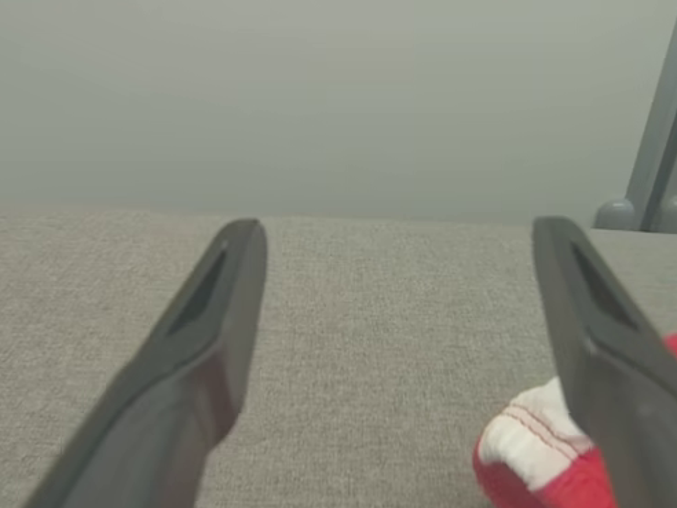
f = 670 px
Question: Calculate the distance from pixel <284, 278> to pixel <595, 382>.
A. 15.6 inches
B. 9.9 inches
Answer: B. 9.9 inches

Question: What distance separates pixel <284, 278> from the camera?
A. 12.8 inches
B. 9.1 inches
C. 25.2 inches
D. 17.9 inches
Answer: A. 12.8 inches

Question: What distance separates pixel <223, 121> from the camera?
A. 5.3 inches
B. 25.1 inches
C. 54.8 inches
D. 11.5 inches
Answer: B. 25.1 inches

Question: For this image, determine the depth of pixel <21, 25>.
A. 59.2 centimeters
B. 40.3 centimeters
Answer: A. 59.2 centimeters

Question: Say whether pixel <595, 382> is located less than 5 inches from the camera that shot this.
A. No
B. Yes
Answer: B. Yes

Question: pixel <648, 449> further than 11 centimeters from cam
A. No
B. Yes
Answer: A. No

